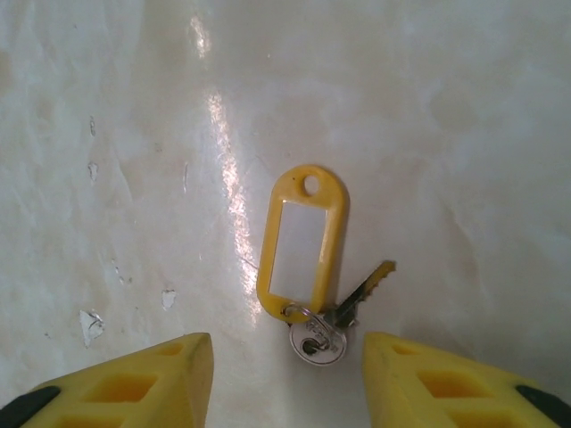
Please compute the straight-line distance between the point at (x=548, y=316) and the key at pixel (x=359, y=292). I need it in meters. Answer: About 0.048 metres
Please compute the straight-line distance between the point at (x=557, y=108) and the point at (x=12, y=188). I need it in meters. Answer: About 0.190 metres
Please compute the straight-line distance between the point at (x=419, y=31) and the point at (x=429, y=301). I need it in meters. Answer: About 0.072 metres
Please compute the straight-line distance between the point at (x=397, y=157) and the point at (x=334, y=51). I need it in meters. Answer: About 0.034 metres
How far does the camera sit from the key at pixel (x=359, y=292) in meters? Answer: About 0.104 metres
The point at (x=419, y=31) vs the point at (x=12, y=188): is the first one farther from the camera? Answer yes or no. Answer: No
What is the depth value of the point at (x=429, y=301) in meters? Answer: About 0.098 metres
What is the depth value of the point at (x=397, y=157) in meters? Answer: About 0.096 metres
